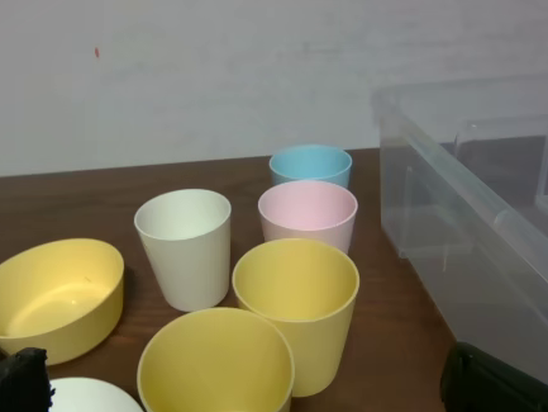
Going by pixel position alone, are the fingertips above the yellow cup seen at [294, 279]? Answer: No.
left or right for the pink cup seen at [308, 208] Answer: The side of the gripper that the pink cup seen at [308, 208] is on is the right.
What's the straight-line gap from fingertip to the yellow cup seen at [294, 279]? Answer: The gap between the jaw tips and the yellow cup seen at [294, 279] is about 20.2 cm.
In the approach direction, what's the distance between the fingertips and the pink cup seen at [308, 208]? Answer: Projected onto the approach axis, the distance from the fingertips to the pink cup seen at [308, 208] comes to 25.3 cm.
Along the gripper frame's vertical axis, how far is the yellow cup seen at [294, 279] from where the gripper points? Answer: For the arm to point straight at the yellow cup seen at [294, 279], its up/down shift in the end effector's frame is 9.4 cm down.
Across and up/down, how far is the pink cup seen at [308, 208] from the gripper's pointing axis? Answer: To center the pink cup seen at [308, 208] on the tool axis, the gripper moves 6.1 cm right and 7.4 cm down.
